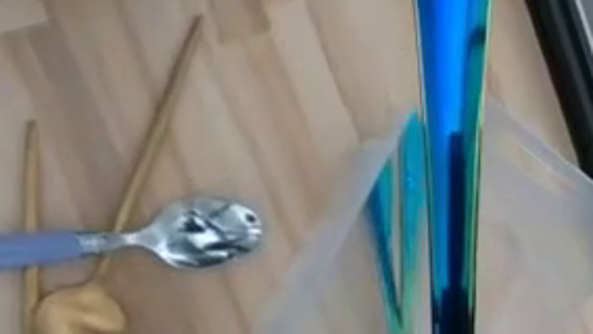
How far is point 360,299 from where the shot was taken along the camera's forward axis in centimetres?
35.5

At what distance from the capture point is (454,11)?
0.091m

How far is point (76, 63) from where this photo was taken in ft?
1.097

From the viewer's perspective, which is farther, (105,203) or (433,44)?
(105,203)

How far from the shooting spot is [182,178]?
13.40 inches

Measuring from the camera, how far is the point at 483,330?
0.372 metres

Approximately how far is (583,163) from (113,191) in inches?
10.54

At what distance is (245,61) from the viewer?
355 mm

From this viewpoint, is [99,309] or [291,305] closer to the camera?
[99,309]

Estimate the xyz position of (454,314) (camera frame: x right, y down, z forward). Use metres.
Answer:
(0.022, 0.021, 0.092)

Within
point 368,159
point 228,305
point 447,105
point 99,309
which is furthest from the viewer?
point 368,159

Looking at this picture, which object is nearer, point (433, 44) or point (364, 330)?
point (433, 44)

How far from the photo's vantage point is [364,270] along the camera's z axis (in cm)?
35.8

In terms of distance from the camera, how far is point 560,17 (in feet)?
1.281

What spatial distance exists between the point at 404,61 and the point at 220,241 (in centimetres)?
14.4

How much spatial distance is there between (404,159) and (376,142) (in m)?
0.017

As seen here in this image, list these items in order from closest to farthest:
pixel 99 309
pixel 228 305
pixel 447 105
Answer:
pixel 447 105
pixel 99 309
pixel 228 305

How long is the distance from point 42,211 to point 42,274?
0.092 ft

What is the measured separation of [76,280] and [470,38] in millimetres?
270

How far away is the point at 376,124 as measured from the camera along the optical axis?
0.370 metres

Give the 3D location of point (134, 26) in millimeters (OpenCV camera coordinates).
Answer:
(-74, -65, 343)

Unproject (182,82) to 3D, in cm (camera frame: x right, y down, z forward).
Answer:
(-5.3, -4.0, 34.5)

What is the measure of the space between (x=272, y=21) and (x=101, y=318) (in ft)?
0.549
